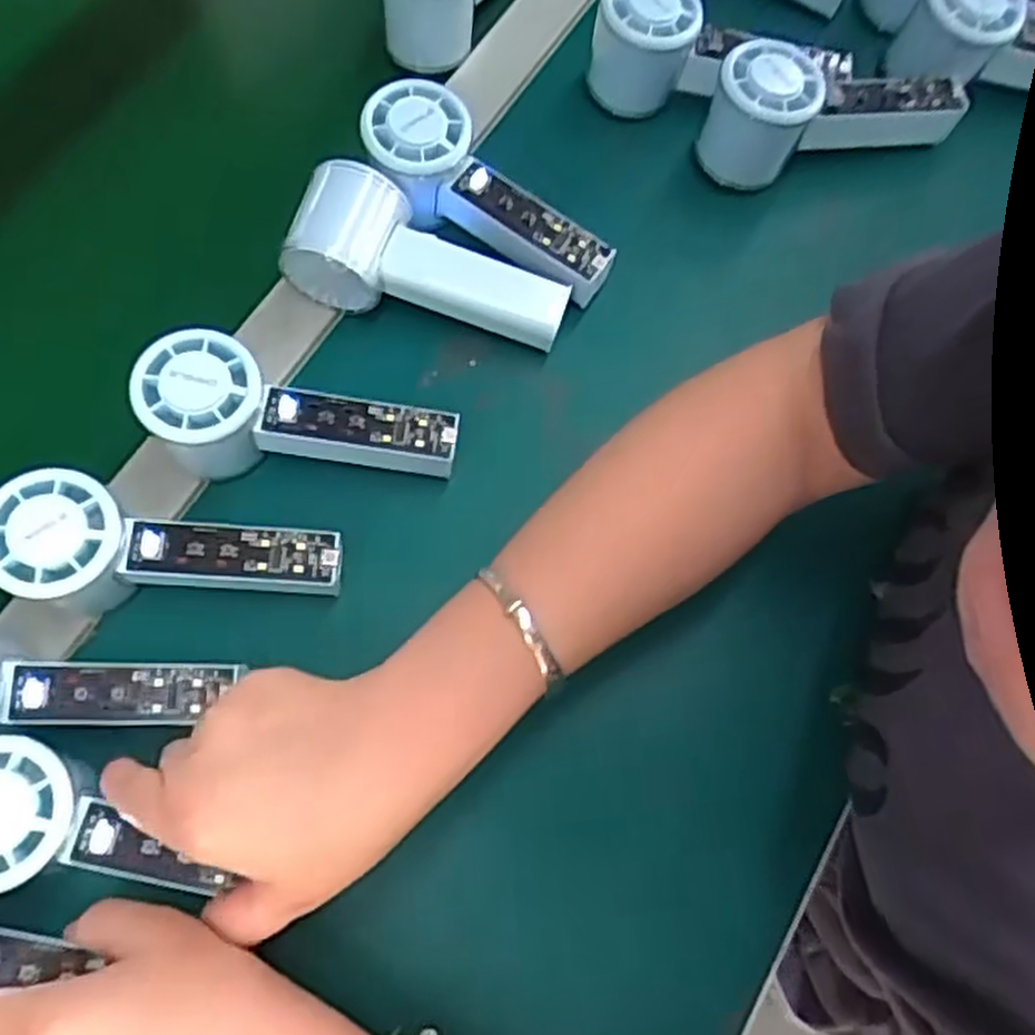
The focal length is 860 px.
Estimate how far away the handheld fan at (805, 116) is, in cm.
51.0
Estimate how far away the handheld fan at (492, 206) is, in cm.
47.3
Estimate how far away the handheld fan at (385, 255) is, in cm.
46.6
